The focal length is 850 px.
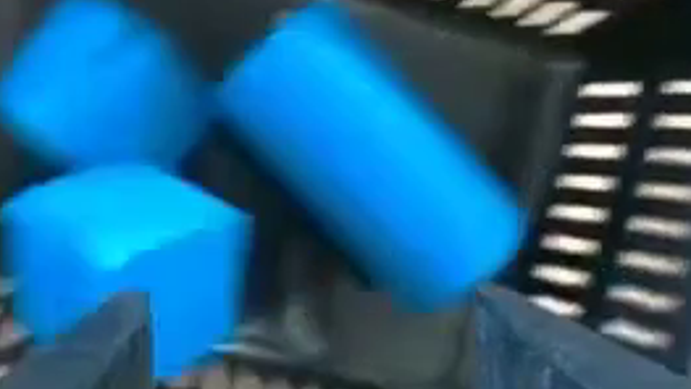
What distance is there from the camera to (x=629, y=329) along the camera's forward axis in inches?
6.70

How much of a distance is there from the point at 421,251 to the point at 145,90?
0.061 m

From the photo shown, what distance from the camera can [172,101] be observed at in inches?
6.30

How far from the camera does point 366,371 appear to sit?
7.59 inches

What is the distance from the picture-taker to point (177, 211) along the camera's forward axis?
135 millimetres

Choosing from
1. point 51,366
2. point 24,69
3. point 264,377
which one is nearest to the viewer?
point 51,366

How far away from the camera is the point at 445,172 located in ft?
0.563

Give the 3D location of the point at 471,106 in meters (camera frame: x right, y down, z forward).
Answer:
(0.028, -0.020, 0.197)

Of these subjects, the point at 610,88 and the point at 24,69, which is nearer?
the point at 24,69

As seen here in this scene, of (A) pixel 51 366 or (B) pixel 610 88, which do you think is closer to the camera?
(A) pixel 51 366

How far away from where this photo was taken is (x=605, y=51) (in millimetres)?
191

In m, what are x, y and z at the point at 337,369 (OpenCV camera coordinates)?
(-0.002, 0.038, 0.191)

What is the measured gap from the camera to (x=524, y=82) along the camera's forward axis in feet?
0.654

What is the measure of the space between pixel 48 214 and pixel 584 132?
11.9cm

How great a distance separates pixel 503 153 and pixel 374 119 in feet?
0.147

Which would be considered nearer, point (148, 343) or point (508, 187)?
point (148, 343)

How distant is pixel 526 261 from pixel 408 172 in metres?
0.046

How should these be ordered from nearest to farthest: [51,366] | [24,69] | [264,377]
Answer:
1. [51,366]
2. [24,69]
3. [264,377]

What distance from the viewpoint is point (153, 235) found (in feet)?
0.420

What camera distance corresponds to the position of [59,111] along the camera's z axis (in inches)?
5.79

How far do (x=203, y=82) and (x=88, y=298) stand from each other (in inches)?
2.34

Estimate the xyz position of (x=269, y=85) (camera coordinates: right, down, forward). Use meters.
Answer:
(-0.015, -0.021, 0.161)

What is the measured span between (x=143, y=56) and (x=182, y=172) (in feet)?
0.106
